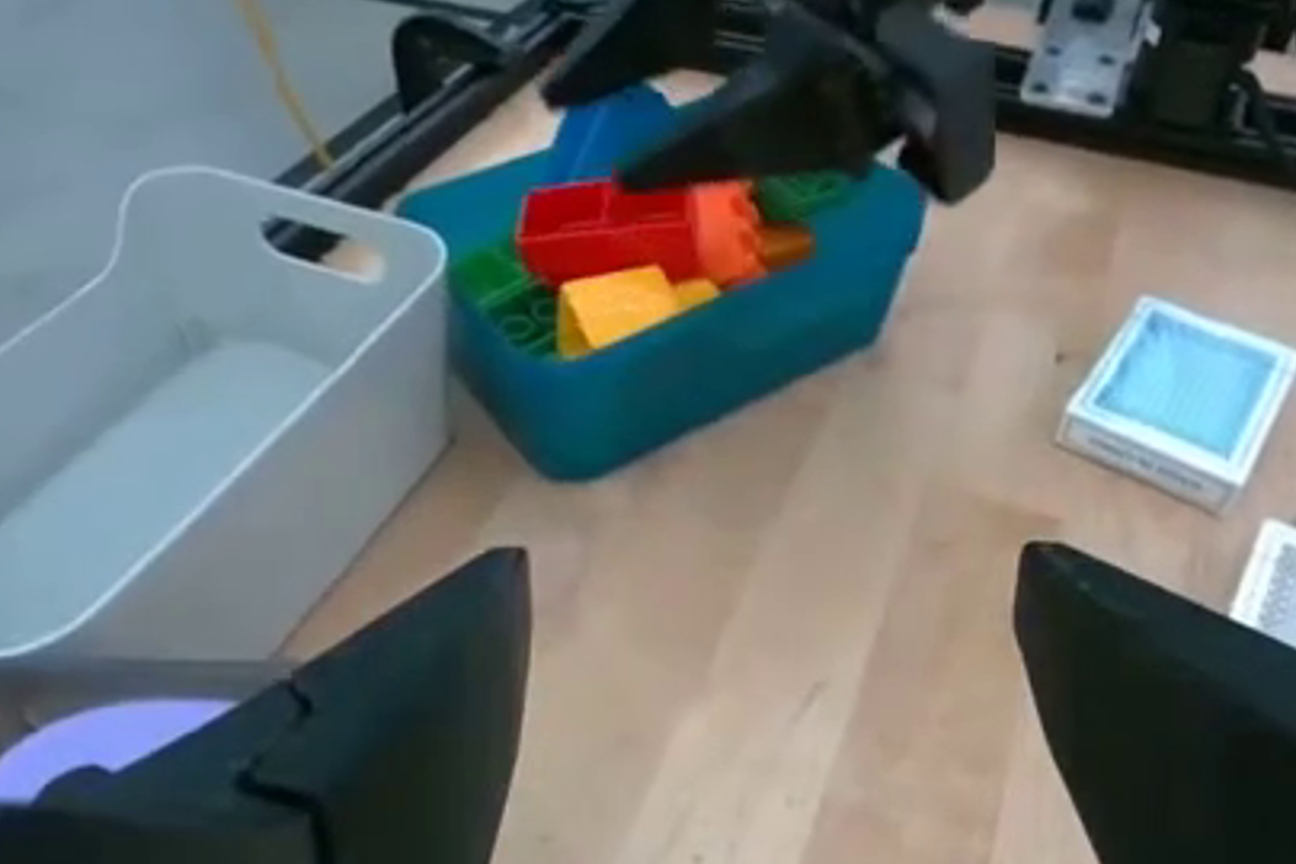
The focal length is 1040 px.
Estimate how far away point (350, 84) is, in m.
2.58
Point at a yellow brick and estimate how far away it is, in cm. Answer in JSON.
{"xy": [616, 305], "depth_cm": 36.0}
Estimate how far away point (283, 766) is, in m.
0.06
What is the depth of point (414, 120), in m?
0.56
